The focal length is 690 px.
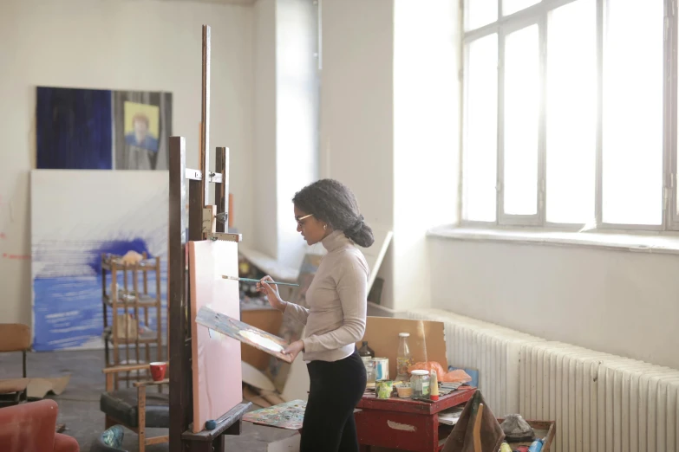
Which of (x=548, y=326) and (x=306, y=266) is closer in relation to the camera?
(x=548, y=326)

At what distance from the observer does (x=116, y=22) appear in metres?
7.85

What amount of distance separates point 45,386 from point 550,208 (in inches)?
163

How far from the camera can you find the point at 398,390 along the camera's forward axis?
11.9 feet

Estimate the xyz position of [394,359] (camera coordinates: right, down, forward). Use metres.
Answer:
(0.35, 0.83, 4.32)

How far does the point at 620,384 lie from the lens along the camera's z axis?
3209 mm

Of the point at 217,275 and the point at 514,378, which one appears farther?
the point at 514,378

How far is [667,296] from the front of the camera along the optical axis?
3.25 meters

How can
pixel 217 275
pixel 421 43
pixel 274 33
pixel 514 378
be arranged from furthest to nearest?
1. pixel 274 33
2. pixel 421 43
3. pixel 514 378
4. pixel 217 275

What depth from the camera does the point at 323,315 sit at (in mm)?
2691

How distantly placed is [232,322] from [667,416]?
190 centimetres

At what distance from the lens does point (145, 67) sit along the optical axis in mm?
7910

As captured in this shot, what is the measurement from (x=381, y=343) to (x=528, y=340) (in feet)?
3.01

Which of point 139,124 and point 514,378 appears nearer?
point 514,378

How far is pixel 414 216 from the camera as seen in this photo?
5254 millimetres

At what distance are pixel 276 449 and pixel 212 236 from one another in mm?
1018

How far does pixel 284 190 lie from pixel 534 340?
3.98 meters

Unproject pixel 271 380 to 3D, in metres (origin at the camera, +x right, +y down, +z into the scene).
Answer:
(-0.57, 1.30, 5.81)

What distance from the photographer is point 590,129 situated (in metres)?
4.05

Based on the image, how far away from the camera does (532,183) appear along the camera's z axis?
455 centimetres

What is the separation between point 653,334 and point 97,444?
3.03 metres

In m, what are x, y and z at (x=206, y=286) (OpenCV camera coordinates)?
(-0.55, 0.25, 2.88)

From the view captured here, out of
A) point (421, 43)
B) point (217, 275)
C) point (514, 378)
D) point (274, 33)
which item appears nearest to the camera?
point (217, 275)
